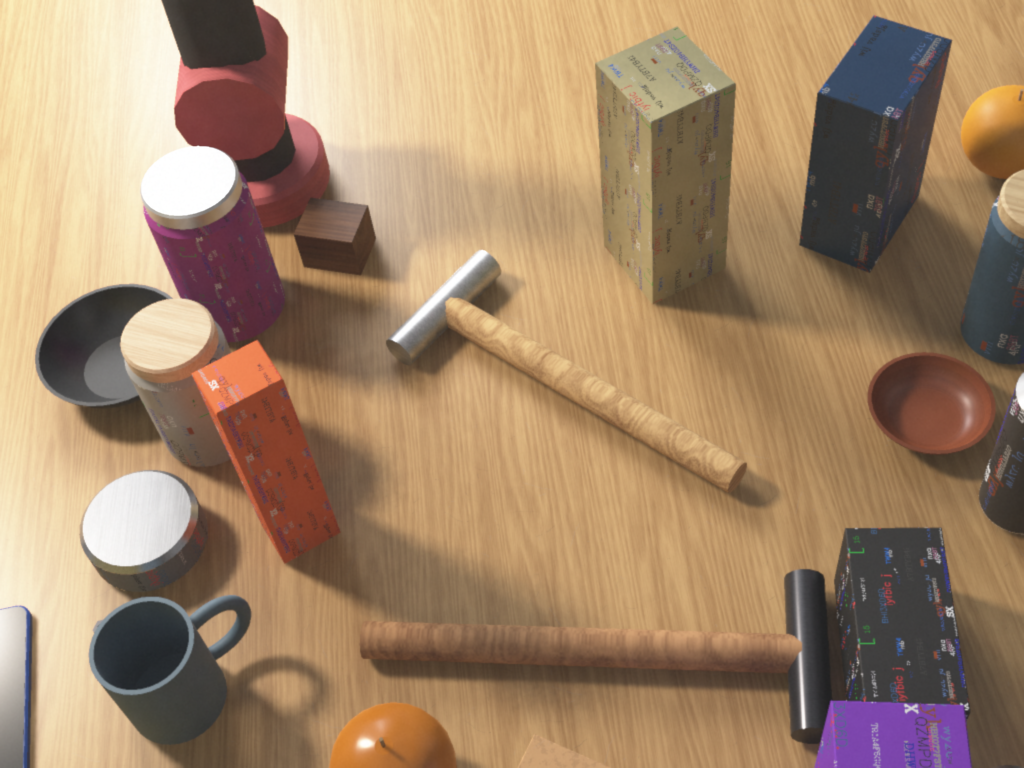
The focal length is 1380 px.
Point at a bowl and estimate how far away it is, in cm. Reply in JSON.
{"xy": [931, 403], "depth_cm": 100.7}
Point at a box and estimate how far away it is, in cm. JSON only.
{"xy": [872, 141], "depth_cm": 98.5}
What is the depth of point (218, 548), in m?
0.993
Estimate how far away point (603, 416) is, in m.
1.015
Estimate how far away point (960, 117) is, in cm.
118.1
